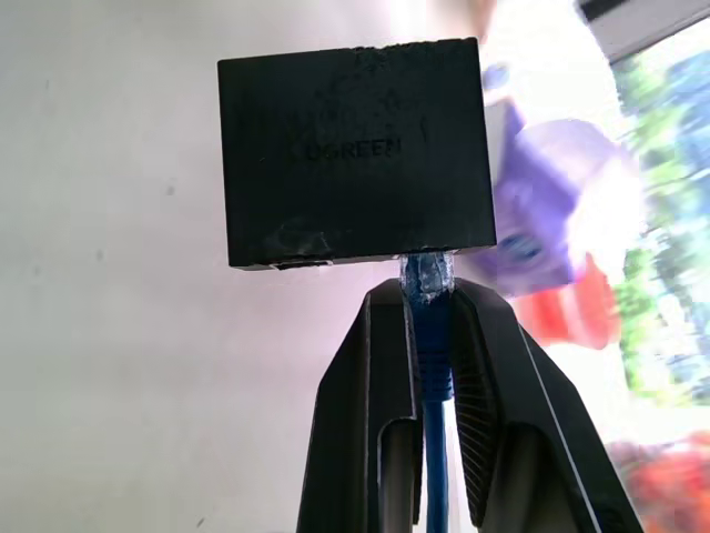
What is the distance between the camera and the small black box near column 355, row 150? No need to be exact.
Answer: 8 centimetres
Pick the nearer of the point at column 53, row 304 and the point at column 478, row 91.
Answer: the point at column 478, row 91
Can you tell how far the point at column 464, row 140 is from the camera? No need to be exact.
Answer: 8 centimetres
How far is the small black box near column 355, row 150 from the point at column 444, row 310? No need to be exact.
Answer: 4 centimetres
Not the pixel distance, the real one: how far is the point at column 327, row 229 from the point at column 53, row 304? No need to be exact.
Answer: 10 centimetres
distance the point at column 444, row 221 and the point at column 588, row 421
No need to be exact.
Answer: 4 centimetres
Please tell me the depth of the point at column 588, row 421 as seen from the camera. No need to be exact.
Answer: 6 centimetres
